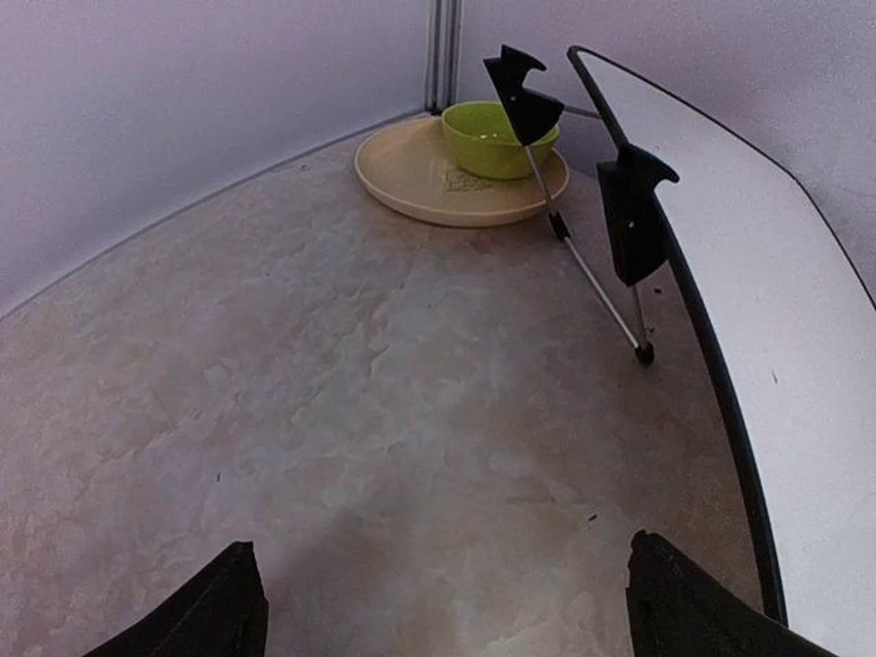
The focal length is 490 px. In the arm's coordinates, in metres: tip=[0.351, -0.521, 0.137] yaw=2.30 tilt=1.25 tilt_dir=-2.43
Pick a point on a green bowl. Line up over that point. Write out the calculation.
Green bowl: at (485, 147)
Where the gripper would land: (427, 648)
Error right in the picture: about 0.045 m
Error up in the picture: about 0.362 m
Picture right, in the arm's axes = (cos(yaw), sin(yaw)) = (cos(2.30), sin(2.30)) = (-0.666, 0.746)
Picture up, in the arm's axes = (-sin(yaw), cos(yaw)) = (-0.746, -0.666)
Move = error right * picture right + error up * picture up = 0.045 * (-0.666, 0.746) + 0.362 * (-0.746, -0.666) = (-0.300, -0.208) m
New position = tip + move = (0.351, -0.521) + (-0.300, -0.208) = (0.051, -0.729) m
Length of the move = sqrt((-0.300)^2 + (-0.208)^2) = 0.365 m
Already lined up (within 0.02 m)? 0.365 >= 0.02, so no
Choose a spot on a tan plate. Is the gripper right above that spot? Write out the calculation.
Tan plate: at (405, 167)
Where the gripper would land: (427, 648)
Error right in the picture: about -0.025 m
Error up in the picture: about 0.402 m
Picture right, in the arm's axes = (cos(yaw), sin(yaw)) = (cos(2.30), sin(2.30)) = (-0.666, 0.746)
Picture up, in the arm's axes = (-sin(yaw), cos(yaw)) = (-0.746, -0.666)
Move = error right * picture right + error up * picture up = -0.025 * (-0.666, 0.746) + 0.402 * (-0.746, -0.666) = (-0.283, -0.286) m
New position = tip + move = (0.351, -0.521) + (-0.283, -0.286) = (0.068, -0.807) m
Length of the move = sqrt((-0.283)^2 + (-0.286)^2) = 0.402 m
Lined up (within 0.02 m)? 0.402 >= 0.02, so no
